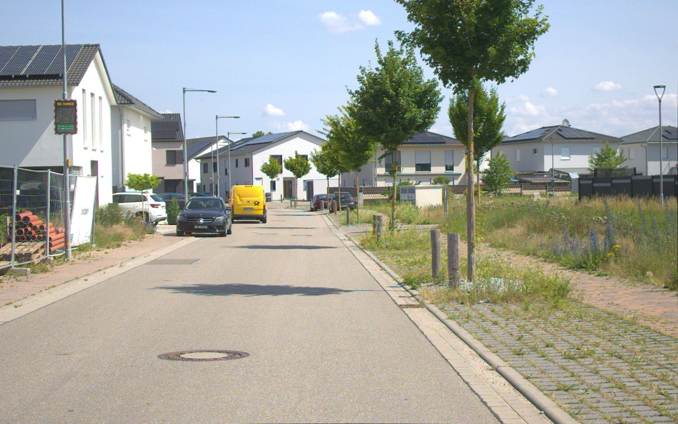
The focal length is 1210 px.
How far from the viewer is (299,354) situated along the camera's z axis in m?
11.5

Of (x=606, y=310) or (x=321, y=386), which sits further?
(x=606, y=310)

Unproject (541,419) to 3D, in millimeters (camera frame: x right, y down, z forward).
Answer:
(1414, 1447, 8343)

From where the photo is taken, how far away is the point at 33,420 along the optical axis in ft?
26.6

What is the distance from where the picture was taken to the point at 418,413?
27.7ft

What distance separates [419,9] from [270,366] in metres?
9.63

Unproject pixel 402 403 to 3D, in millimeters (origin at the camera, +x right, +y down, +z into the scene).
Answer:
(482, 1425, 8867)

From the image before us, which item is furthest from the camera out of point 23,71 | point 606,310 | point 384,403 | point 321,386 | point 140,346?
point 23,71

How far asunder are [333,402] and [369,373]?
4.80 feet

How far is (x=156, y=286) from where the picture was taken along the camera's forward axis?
1982 cm

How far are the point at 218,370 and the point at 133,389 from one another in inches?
44.0

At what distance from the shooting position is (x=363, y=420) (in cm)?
823

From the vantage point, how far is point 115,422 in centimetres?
810

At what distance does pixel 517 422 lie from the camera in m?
8.12

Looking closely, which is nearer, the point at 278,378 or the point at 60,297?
the point at 278,378

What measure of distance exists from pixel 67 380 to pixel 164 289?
30.1ft

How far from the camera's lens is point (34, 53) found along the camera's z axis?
4740 cm

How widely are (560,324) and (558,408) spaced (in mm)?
5023

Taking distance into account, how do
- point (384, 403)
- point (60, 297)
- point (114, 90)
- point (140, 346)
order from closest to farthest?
1. point (384, 403)
2. point (140, 346)
3. point (60, 297)
4. point (114, 90)

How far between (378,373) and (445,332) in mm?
3203

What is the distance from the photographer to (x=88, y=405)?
28.4 ft

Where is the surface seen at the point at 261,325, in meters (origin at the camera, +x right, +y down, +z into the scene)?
(-0.87, 1.36, 14.03)

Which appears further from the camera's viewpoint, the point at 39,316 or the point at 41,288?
the point at 41,288
